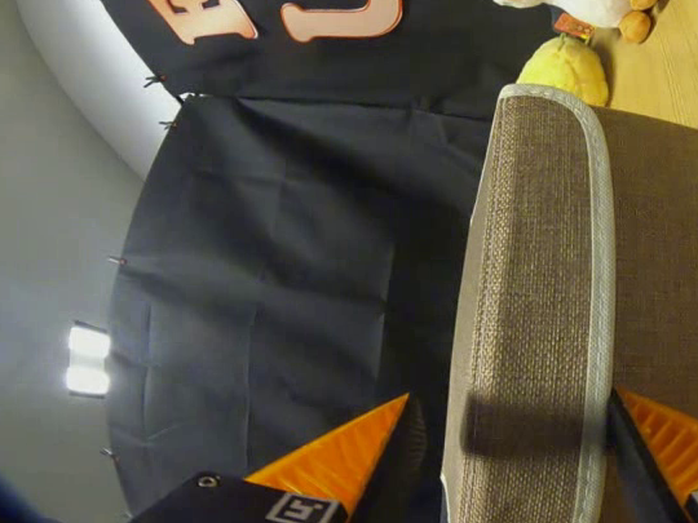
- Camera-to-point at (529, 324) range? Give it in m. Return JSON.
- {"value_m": 0.132}
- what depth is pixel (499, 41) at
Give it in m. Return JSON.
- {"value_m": 0.786}
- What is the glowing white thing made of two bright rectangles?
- It is a light.
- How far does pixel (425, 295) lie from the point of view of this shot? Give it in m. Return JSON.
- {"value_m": 1.105}
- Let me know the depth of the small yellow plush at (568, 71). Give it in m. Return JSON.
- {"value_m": 0.419}
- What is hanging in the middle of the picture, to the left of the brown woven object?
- A black cloth
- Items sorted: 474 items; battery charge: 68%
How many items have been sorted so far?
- 474 items have been sorted so far.
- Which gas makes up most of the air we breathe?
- Nitrogen
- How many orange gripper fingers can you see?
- There are two orange gripper fingers.
